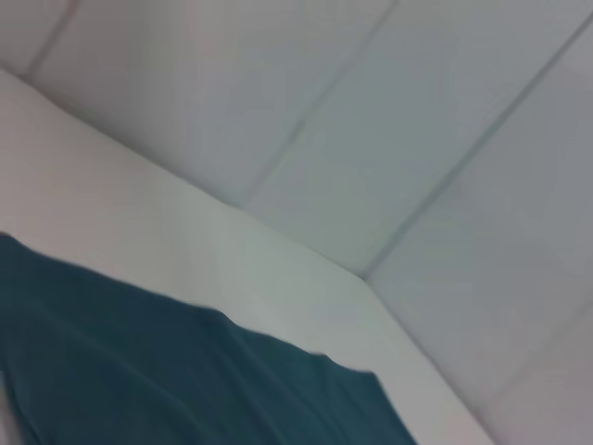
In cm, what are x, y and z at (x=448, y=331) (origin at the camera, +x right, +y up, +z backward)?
(30.3, -20.1, -108.7)

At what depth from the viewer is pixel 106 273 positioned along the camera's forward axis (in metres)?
0.524

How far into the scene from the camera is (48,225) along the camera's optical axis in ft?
1.720

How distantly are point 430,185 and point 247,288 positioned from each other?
607 mm

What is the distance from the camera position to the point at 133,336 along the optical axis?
0.468m

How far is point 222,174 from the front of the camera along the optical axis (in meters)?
0.980

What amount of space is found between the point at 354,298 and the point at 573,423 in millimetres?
405

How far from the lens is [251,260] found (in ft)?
2.751

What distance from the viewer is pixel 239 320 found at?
2.101ft

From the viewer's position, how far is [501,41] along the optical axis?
107.7 centimetres

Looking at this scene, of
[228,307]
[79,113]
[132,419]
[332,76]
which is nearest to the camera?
[132,419]

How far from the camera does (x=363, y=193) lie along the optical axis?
113.4 cm

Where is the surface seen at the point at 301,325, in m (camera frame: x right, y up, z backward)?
(0.015, -0.134, -0.758)

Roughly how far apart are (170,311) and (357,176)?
64.2 centimetres

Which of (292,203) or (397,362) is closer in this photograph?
(397,362)

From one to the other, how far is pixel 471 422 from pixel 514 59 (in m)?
0.686

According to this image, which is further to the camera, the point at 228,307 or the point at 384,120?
the point at 384,120

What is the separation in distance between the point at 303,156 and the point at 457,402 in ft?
1.668

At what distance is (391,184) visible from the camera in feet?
3.791

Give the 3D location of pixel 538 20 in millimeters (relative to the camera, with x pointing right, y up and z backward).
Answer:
(472, 392, -1085)

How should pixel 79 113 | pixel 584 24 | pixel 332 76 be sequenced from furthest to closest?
pixel 584 24, pixel 332 76, pixel 79 113

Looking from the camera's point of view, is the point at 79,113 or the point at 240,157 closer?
the point at 79,113

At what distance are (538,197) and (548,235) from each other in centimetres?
8.1
